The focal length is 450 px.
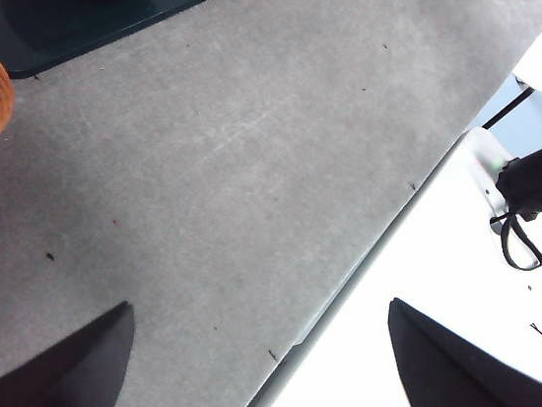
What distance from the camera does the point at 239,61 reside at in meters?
0.38

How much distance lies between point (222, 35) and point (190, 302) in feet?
0.74

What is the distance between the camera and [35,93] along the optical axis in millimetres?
292

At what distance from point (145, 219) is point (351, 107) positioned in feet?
0.76

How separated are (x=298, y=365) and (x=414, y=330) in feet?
0.74

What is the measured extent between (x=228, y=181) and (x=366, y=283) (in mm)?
139

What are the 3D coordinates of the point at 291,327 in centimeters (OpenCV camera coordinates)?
(1.5, 9.0, 32.3)

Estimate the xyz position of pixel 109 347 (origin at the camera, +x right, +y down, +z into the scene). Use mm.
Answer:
(-37, 33, 104)

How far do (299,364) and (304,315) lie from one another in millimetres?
34

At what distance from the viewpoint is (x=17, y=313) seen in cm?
24.8

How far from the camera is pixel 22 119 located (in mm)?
282

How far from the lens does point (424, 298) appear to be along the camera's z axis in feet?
1.27

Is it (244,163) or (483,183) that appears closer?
(244,163)

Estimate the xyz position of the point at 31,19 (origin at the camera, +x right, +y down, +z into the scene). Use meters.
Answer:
(-0.163, -0.125, 0.303)

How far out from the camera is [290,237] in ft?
1.14

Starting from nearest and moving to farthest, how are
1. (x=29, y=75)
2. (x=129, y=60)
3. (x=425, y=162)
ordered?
1. (x=29, y=75)
2. (x=129, y=60)
3. (x=425, y=162)

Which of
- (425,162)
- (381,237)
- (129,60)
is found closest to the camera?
(129,60)

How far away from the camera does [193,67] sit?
0.36 meters

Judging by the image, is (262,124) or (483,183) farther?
(483,183)

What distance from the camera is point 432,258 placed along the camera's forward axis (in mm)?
406

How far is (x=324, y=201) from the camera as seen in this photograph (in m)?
0.38

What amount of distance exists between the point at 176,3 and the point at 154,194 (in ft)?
0.55

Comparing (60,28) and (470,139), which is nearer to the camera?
(60,28)
